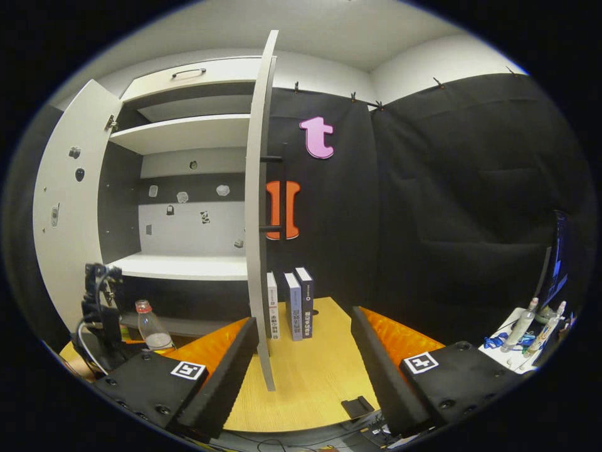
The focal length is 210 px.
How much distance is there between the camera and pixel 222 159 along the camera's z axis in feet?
2.126

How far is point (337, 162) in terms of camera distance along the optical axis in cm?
92.0

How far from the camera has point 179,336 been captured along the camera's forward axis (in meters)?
0.453

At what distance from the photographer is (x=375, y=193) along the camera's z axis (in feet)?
3.218

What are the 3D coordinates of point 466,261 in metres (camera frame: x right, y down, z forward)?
(0.724, 0.169, 0.641)

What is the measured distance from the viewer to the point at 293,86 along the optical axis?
2.816 feet

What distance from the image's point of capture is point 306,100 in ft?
2.833

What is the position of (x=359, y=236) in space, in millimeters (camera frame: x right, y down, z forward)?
(293, 58, 976)

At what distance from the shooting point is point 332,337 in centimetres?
64.0

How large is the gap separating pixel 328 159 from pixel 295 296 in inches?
27.75

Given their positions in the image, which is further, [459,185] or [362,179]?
[362,179]

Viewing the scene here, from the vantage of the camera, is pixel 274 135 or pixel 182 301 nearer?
pixel 182 301

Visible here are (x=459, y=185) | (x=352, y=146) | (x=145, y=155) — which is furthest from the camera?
(x=352, y=146)

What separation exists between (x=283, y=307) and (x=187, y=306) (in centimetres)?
45.0

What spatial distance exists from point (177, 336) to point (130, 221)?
47.5 centimetres

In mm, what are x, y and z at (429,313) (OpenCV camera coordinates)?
(658, 500, 775)

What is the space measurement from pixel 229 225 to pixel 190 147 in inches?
14.06

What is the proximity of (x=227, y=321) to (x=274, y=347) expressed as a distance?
0.208 metres

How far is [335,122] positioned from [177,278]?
1029mm

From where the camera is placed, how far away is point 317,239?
0.921 metres

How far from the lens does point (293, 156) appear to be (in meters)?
0.864

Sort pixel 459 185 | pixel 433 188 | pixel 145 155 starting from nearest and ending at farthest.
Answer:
pixel 145 155
pixel 459 185
pixel 433 188

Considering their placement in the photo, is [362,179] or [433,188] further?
[362,179]
